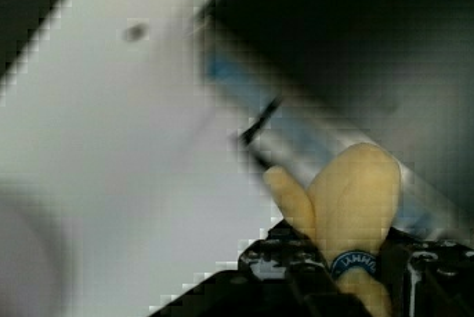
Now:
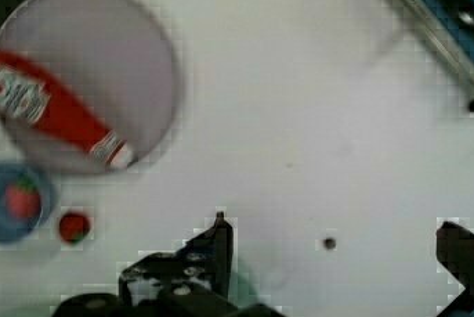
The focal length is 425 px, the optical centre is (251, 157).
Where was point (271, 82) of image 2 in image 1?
out of view
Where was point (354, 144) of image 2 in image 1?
out of view
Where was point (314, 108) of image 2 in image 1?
out of view
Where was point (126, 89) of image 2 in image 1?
out of view
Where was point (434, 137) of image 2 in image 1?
out of view
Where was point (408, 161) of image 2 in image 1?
out of view
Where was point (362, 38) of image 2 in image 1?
out of view
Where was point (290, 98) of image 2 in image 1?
out of view
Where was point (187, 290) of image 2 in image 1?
on the gripper
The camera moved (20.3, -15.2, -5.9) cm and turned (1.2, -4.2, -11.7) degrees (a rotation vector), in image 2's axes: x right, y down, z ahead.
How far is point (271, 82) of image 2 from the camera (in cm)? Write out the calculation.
Same point in image 1: out of view, so can't triangulate
Estimated depth ≈ 61.6 cm
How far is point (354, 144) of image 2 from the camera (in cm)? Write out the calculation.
Same point in image 1: out of view, so can't triangulate
Estimated depth ≈ 60.8 cm
